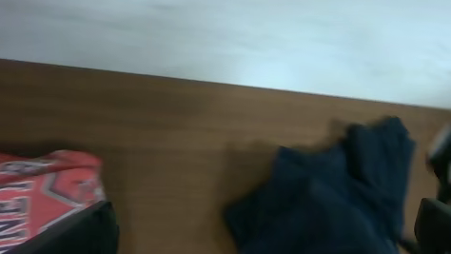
In which lateral direction, left or right, does the fabric located at 316,224 sit relative to the gripper? -> Right.
In the gripper's frame of reference, is the fabric located at 316,224 up or down from the jaws' axis, and how much? Spell it out. -> Down by two hundred sixty-eight millimetres.
How far does the arm still need to advance before the fingertips are even with the fabric located at 316,224? Spell it out. -> Two hundred forty-seven millimetres.
